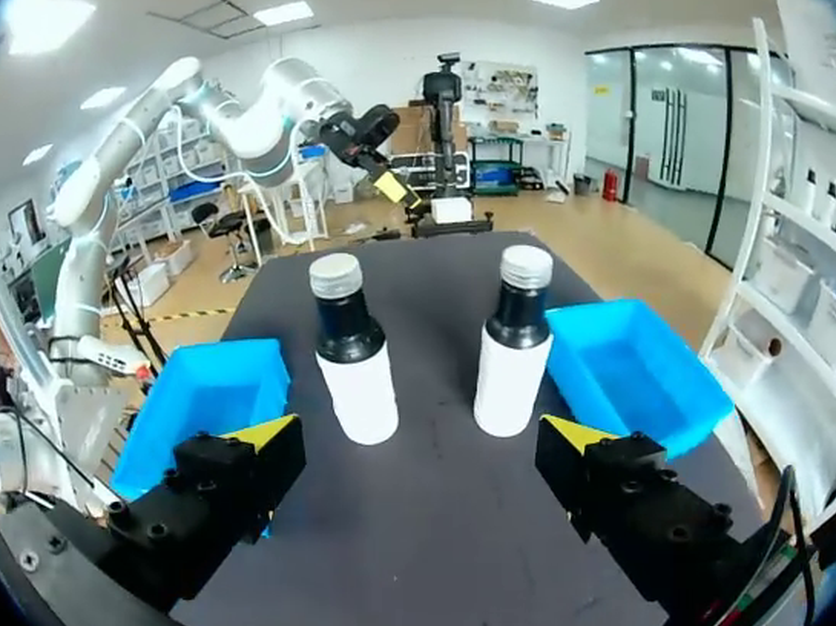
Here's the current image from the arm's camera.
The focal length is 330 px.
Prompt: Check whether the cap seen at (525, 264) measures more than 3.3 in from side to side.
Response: nope

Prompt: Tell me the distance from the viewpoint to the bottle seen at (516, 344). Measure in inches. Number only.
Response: 10.2

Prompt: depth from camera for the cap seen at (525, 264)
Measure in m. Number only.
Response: 0.236

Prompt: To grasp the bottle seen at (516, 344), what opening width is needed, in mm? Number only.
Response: 59

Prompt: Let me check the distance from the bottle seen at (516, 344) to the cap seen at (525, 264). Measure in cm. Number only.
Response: 6.7

